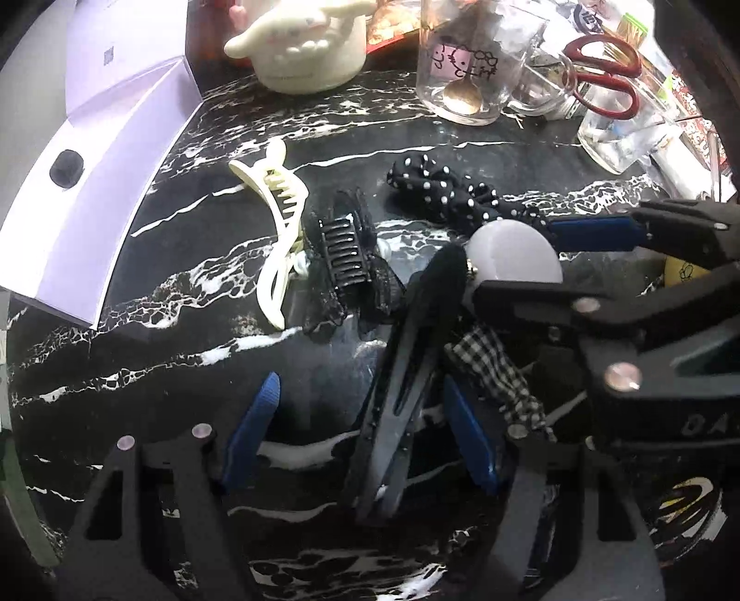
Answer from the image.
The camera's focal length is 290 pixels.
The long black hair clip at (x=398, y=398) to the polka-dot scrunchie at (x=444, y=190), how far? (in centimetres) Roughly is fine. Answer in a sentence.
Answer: The long black hair clip at (x=398, y=398) and the polka-dot scrunchie at (x=444, y=190) are 10 cm apart.
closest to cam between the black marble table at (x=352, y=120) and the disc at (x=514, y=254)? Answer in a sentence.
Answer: In this photo, of the black marble table at (x=352, y=120) and the disc at (x=514, y=254), the one closer to the camera is the disc.
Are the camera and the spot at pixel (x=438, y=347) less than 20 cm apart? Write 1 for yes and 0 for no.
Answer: 1
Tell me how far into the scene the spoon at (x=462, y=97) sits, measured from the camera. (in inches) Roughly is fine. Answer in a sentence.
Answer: The z-distance from the camera to the spoon at (x=462, y=97) is 6 in.
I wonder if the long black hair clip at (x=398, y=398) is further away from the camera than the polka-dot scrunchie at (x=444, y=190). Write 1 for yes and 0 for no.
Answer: 0
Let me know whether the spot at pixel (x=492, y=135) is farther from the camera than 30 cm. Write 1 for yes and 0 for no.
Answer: 0
